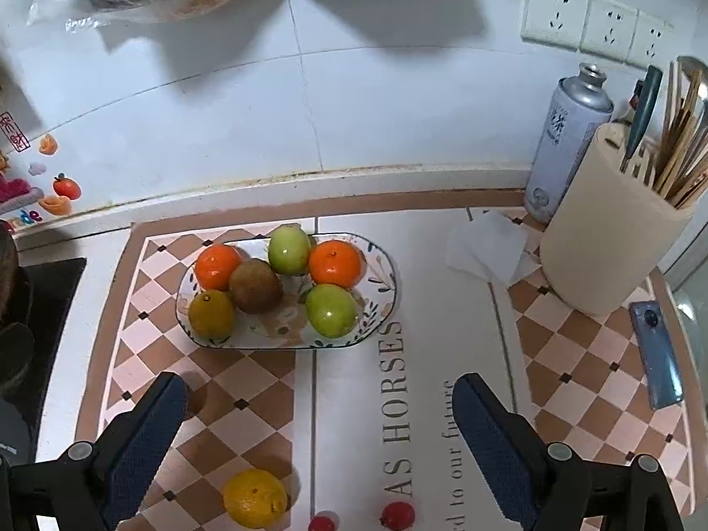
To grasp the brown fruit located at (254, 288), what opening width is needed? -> 5.8 cm.
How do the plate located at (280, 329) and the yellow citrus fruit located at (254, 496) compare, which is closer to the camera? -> The yellow citrus fruit.
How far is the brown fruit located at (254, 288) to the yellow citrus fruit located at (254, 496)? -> 22.3 cm.
